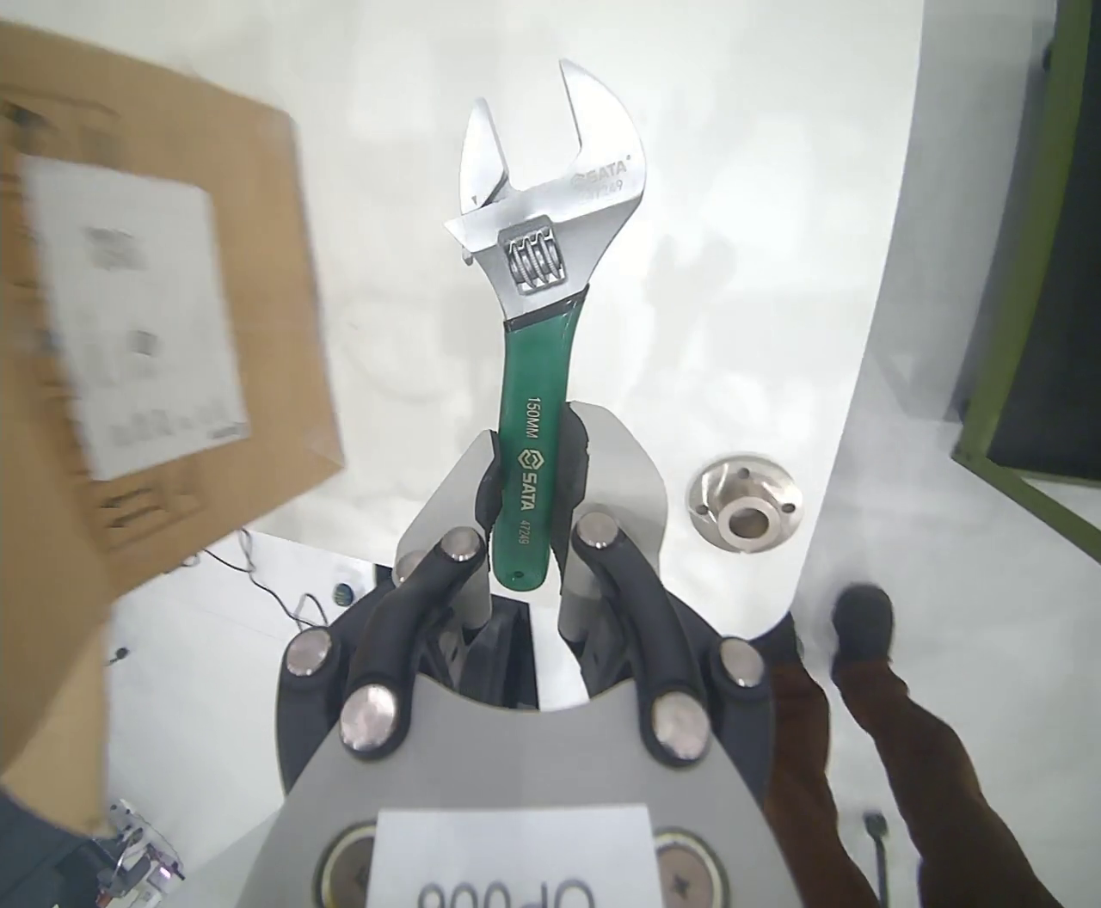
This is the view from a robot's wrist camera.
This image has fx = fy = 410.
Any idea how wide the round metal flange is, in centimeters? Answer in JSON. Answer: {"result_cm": 5.9}
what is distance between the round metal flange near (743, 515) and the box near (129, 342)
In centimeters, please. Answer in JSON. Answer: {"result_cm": 30.3}
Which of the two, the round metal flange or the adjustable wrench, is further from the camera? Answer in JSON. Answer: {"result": "round metal flange"}
